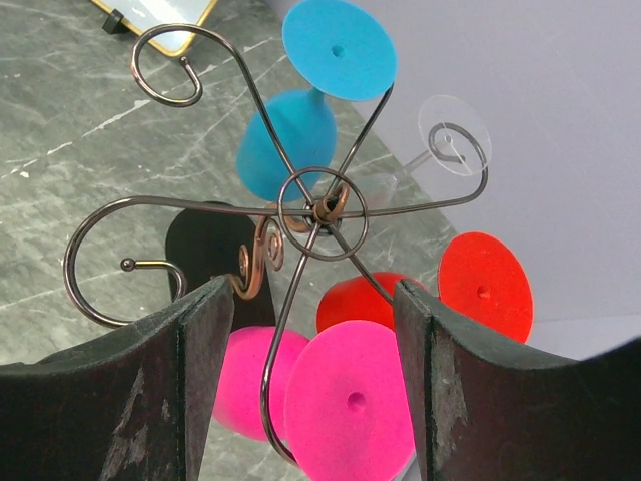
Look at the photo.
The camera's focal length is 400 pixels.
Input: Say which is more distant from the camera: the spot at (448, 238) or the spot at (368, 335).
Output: the spot at (448, 238)
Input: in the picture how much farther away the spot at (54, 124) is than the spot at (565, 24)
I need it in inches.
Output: 2.8 inches
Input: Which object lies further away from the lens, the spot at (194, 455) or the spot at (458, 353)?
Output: the spot at (194, 455)
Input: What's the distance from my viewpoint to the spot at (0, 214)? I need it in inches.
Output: 16.8 inches
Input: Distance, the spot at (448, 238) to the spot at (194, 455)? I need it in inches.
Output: 24.7 inches
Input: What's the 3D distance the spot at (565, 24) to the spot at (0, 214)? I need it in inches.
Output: 25.0 inches
